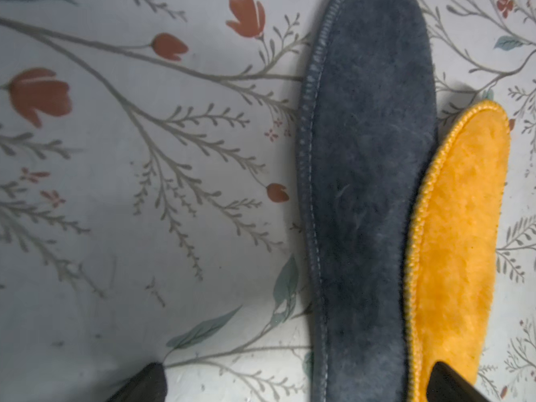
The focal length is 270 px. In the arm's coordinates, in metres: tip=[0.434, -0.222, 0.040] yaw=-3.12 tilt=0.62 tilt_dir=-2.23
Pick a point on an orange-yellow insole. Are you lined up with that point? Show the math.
Orange-yellow insole: pixel (456, 213)
Spot straight below the gripper: (274, 349)
Offset right in the image ≈ 0.093 m
Offset up in the image ≈ 0.055 m
Image right, in the arm's axes = (cos(yaw), sin(yaw)) = (cos(-3.12), sin(-3.12)) = (-1.000, -0.022)
Image up, in the arm's axes = (-sin(yaw), cos(yaw)) = (0.022, -1.000)
Move = offset right × image right + offset up × image up = 0.093 × (-1.000, -0.022) + 0.055 × (0.022, -1.000) = (-0.092, -0.057) m
Target = tip + move = (0.434, -0.222) + (-0.092, -0.057) = (0.342, -0.279) m
Distance to move = √((-0.092)² + (-0.057)²) = 0.108 m
Lined up (within 0.02 m)? 0.108 ≥ 0.02, so no
